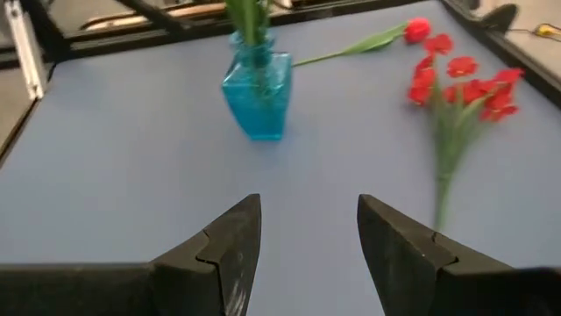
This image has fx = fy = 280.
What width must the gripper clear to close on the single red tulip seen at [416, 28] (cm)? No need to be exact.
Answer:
around 4 centimeters
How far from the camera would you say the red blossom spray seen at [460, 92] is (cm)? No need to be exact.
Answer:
around 36 centimeters
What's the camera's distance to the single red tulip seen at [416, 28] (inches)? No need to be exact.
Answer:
around 18 inches
